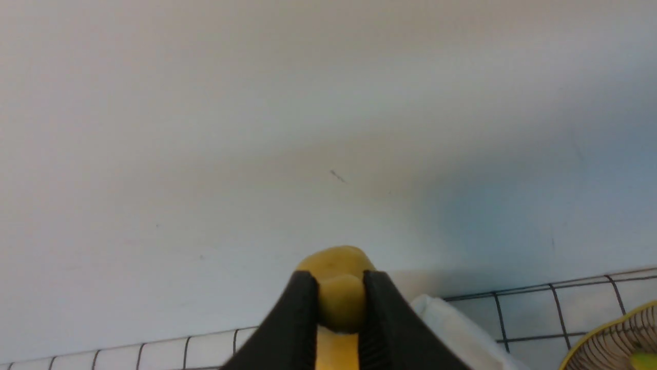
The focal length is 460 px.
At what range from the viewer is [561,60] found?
0.20 m

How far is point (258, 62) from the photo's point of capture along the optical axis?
0.673 ft

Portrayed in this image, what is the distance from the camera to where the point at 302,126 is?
0.23m

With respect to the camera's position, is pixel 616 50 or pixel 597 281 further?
pixel 597 281

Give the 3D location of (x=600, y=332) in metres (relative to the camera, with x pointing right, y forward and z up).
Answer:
(0.200, 0.346, -0.105)

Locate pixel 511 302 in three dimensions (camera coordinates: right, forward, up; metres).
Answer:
(0.153, 0.393, -0.094)

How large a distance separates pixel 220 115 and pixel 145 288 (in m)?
0.20

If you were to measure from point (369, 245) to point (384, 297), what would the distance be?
22.0 centimetres

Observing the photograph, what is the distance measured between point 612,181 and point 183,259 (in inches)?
11.02

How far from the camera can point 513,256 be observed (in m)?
0.34

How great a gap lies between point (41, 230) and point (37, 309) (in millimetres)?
123

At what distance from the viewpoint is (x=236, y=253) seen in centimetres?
32.3

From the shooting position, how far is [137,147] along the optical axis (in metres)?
0.24

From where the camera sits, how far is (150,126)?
0.23 meters

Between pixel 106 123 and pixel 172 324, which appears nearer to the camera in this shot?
pixel 106 123

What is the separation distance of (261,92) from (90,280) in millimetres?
225

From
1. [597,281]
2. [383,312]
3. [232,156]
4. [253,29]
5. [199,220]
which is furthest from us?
[597,281]

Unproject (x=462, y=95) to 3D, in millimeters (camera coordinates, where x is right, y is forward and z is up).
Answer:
(61, 216, 44)

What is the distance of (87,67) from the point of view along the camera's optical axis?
0.679ft

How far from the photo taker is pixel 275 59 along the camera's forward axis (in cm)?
20.4

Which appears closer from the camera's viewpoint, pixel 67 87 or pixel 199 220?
pixel 67 87

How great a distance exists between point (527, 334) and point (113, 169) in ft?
1.09

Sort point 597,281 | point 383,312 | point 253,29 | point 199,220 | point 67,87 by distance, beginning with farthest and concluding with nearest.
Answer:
point 597,281 > point 199,220 > point 67,87 > point 253,29 > point 383,312
